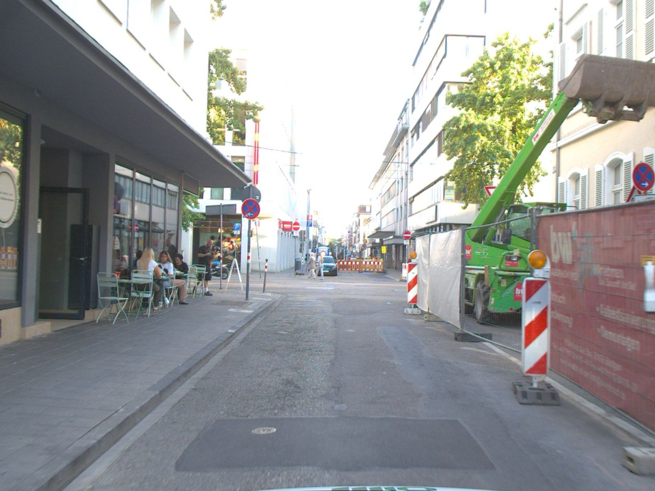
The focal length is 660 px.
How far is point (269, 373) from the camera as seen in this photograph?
837 centimetres

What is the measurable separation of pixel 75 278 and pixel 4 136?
3754 millimetres

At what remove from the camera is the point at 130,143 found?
14.1m

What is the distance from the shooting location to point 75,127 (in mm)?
11447

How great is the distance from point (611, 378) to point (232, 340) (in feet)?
22.6

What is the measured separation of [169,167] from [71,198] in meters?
5.18

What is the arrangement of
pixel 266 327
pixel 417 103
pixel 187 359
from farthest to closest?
pixel 417 103 → pixel 266 327 → pixel 187 359

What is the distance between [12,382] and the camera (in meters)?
7.08

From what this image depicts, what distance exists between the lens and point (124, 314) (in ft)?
40.4

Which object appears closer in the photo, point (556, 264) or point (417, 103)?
point (556, 264)

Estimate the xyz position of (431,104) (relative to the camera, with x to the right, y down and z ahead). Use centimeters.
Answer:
(794, -1026, 5003)

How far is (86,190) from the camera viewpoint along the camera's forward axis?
43.2 ft

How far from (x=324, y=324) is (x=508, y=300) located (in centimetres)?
414

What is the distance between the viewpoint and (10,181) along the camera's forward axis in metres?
9.45

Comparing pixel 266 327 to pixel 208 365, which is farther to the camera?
pixel 266 327

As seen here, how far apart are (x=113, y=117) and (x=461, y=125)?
28.4 meters

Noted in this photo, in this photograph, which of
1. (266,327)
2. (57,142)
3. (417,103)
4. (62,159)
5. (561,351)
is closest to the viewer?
(561,351)

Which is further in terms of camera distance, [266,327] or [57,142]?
[266,327]

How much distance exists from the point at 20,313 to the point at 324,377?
4.69m

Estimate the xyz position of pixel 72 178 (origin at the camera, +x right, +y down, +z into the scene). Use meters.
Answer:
(-4.86, -1.23, 12.76)

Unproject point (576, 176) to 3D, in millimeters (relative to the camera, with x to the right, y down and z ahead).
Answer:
(7602, -2023, 19963)

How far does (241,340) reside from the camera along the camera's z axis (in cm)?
1199

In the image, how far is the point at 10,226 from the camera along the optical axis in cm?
938
